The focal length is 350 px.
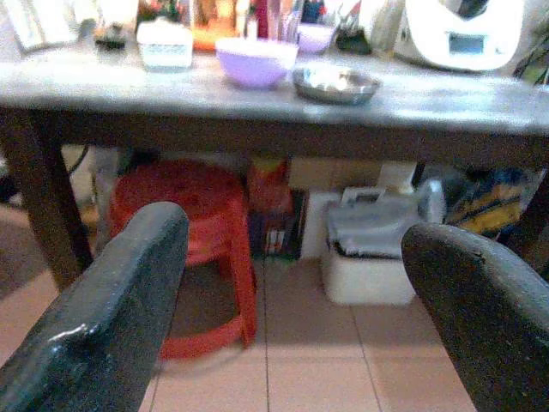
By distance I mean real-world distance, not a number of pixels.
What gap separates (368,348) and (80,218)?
2.675 ft

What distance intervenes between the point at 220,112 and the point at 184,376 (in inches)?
27.97

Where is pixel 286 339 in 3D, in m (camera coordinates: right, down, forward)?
(0.024, 0.382, 1.004)

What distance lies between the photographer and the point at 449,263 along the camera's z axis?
83mm

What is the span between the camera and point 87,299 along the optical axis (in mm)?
60

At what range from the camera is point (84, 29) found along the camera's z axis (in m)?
0.997

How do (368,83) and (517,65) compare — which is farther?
(517,65)

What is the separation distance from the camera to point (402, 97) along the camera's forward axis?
2.010 feet

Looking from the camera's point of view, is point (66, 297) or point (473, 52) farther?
point (473, 52)

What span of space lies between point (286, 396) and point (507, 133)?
755mm

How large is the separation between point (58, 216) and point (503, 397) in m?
0.731

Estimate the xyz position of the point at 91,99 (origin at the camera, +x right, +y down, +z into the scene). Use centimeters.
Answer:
(-26.8, -15.2, 49.7)

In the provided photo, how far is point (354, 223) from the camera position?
1.046 m

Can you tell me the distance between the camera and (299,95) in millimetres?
573

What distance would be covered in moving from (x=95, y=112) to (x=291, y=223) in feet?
2.585

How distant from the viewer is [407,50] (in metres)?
0.942

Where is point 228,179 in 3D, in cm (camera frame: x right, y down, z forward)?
(-11.9, -6.3, 83.7)

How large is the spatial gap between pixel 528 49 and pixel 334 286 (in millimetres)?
948

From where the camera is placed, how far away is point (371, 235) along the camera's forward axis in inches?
40.12

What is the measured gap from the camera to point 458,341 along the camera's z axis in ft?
0.262

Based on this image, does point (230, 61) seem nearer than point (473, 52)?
Yes

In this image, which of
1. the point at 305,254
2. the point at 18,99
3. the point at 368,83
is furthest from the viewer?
the point at 305,254

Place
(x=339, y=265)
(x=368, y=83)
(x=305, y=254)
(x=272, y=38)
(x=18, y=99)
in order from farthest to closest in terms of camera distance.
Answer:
(x=305, y=254) > (x=339, y=265) > (x=272, y=38) > (x=368, y=83) > (x=18, y=99)
